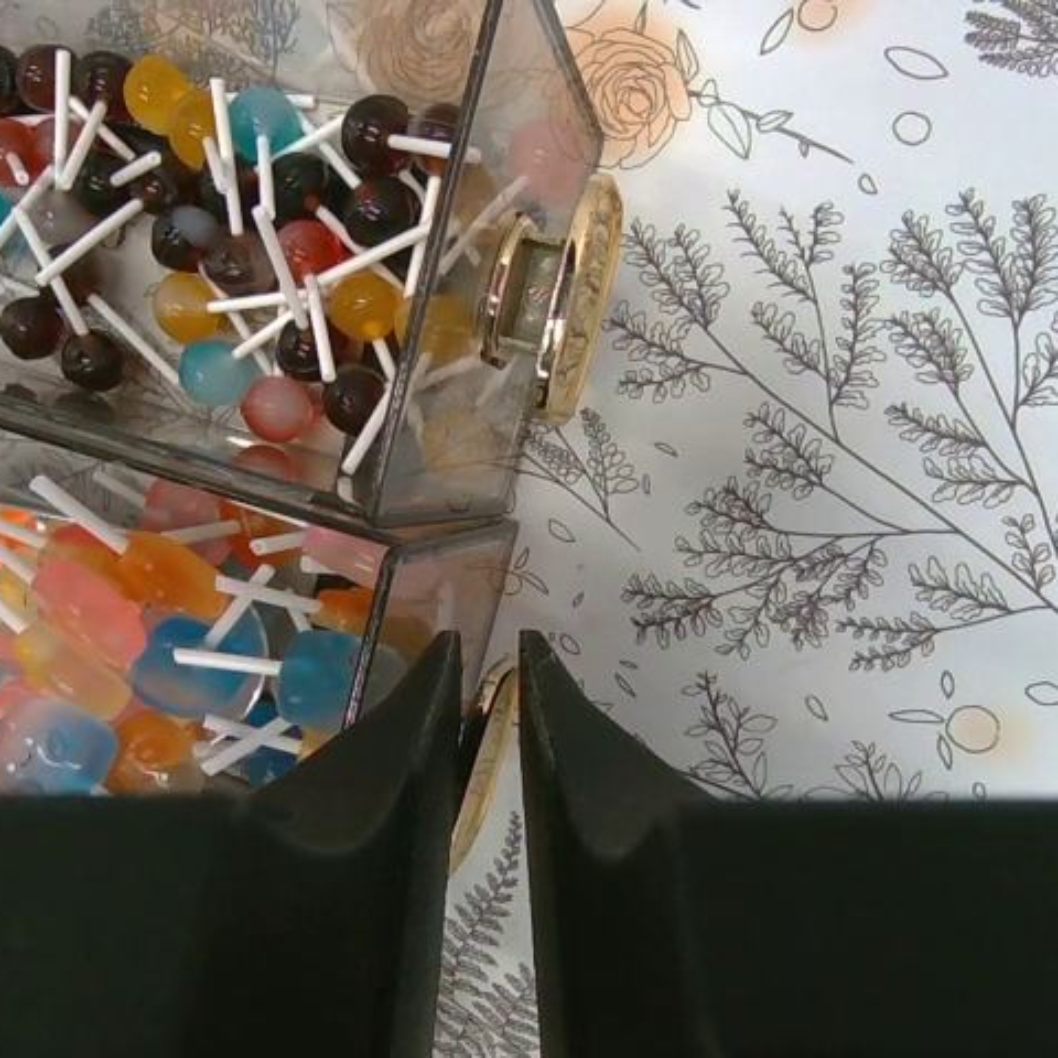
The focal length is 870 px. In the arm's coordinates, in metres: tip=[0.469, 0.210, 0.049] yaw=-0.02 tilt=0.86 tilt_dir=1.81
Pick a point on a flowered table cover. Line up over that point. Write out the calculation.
Flowered table cover: pixel (860, 541)
Going straight down, the gripper lands at: (538, 621)
Gap right in the picture ≈ 0.063 m
Gap up in the picture ≈ 0.017 m
Picture right, in the arm's axes = (cos(yaw), sin(yaw)) = (cos(-0.02), sin(-0.02)) = (1.000, -0.020)
Picture up, in the arm's axes = (-sin(yaw), cos(yaw)) = (0.020, 1.000)
Move = gap right × picture right + gap up × picture up = 0.063 × (1.000, -0.020) + 0.017 × (0.020, 1.000) = (0.063, 0.016) m
Target = tip + move = (0.469, 0.210) + (0.063, 0.016) = (0.532, 0.226) m
Length of the move = √(0.063² + 0.016²) = 0.065 m
Lined up before the move (within 0.02 m)? 0.065 ≥ 0.02, so no
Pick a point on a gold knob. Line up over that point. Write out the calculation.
Gold knob: pixel (547, 287)
Going straight down, the gripper lands at: (538, 621)
Gap right in the picture ≈ 0.013 m
Gap up in the picture ≈ 0.058 m
Picture right, in the arm's axes = (cos(yaw), sin(yaw)) = (cos(-0.02), sin(-0.02)) = (1.000, -0.020)
Picture up, in the arm's axes = (-sin(yaw), cos(yaw)) = (0.020, 1.000)
Move = gap right × picture right + gap up × picture up = 0.013 × (1.000, -0.020) + 0.058 × (0.020, 1.000) = (0.014, 0.058) m
Target = tip + move = (0.469, 0.210) + (0.014, 0.058) = (0.483, 0.268) m
Length of the move = √(0.014² + 0.058²) = 0.060 m
Lined up before the move (within 0.02 m)? 0.060 ≥ 0.02, so no
